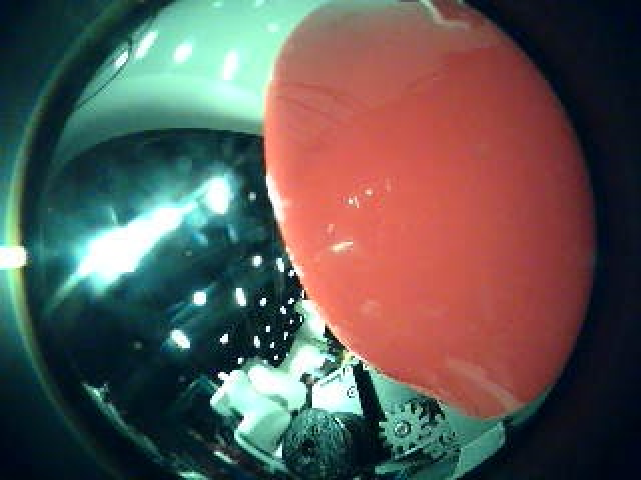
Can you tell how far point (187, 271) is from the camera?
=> Estimated at 223 cm.
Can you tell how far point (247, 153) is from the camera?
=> Estimated at 275 cm.
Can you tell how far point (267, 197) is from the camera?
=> Estimated at 357 cm.
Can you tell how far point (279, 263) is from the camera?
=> Estimated at 445 cm.
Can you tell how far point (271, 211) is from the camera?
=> Estimated at 380 cm.
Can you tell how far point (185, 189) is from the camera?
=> Estimated at 192 cm.
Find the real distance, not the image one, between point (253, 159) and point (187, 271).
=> Approximately 266 cm.
